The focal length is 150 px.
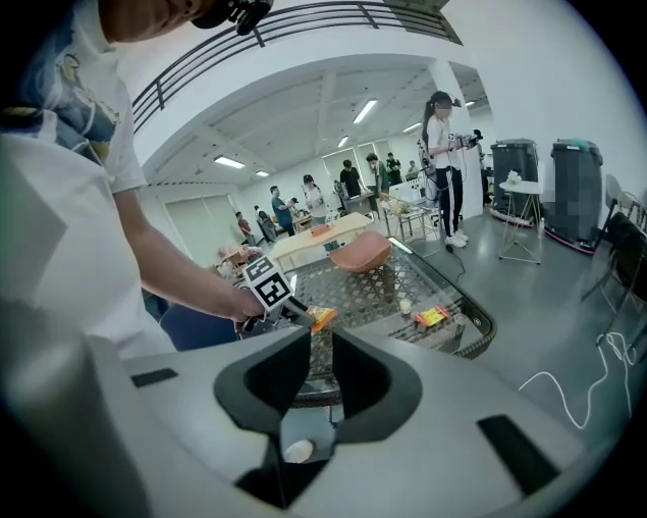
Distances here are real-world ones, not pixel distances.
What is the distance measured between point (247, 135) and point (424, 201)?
3.213 metres

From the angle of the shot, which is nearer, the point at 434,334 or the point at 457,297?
the point at 434,334

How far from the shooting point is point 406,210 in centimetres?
148.8

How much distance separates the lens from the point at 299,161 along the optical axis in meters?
4.967

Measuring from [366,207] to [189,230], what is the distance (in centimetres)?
492.4

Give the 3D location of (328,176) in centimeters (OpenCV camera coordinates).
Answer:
(19.2, -307.9, 535.5)

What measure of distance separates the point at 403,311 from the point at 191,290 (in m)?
0.462

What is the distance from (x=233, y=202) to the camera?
521.4 cm

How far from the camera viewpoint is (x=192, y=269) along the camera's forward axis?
0.783 feet

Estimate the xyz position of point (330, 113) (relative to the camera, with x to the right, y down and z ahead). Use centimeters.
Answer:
(17.4, -347.5, 285.1)

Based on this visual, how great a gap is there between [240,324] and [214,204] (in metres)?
5.869

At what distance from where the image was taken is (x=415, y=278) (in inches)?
17.80

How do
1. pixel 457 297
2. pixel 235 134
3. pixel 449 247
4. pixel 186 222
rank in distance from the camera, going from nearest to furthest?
1. pixel 457 297
2. pixel 449 247
3. pixel 235 134
4. pixel 186 222

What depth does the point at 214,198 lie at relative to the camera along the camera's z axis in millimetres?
4512

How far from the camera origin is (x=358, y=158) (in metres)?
5.098

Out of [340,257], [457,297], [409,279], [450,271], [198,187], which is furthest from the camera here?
[198,187]

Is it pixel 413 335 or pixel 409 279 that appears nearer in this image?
pixel 413 335

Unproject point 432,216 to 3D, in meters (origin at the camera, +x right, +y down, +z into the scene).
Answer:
(2.335, -0.897, 2.834)

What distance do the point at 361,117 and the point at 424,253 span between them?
137.05 inches

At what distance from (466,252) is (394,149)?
5.712 meters

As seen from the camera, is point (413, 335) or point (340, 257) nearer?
point (413, 335)

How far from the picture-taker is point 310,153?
4.893 m

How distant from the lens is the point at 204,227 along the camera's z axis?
3.848 m
